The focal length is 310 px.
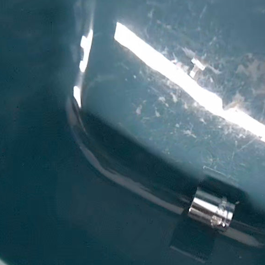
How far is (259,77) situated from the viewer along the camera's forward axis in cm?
11.7

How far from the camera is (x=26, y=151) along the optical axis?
13.5 cm

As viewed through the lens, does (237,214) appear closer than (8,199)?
No

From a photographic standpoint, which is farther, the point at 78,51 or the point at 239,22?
the point at 78,51

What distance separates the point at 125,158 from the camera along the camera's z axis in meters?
0.161

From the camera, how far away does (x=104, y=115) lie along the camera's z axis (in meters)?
0.154

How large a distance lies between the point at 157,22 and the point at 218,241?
0.324ft

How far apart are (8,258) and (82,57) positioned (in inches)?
3.10

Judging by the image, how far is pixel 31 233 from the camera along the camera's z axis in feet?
0.423

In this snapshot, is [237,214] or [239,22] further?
[237,214]

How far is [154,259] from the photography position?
139 mm

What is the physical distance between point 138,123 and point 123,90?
0.016 meters

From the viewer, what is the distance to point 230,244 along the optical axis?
5.79 inches

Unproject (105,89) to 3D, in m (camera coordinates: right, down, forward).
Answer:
(-0.010, -0.017, 0.147)

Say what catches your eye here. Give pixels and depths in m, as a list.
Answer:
- single socket (211,212): 0.142 m

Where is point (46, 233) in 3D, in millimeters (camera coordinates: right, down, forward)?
(-34, 39, 132)

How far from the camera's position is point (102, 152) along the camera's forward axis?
0.164m

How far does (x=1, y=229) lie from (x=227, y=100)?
0.323ft
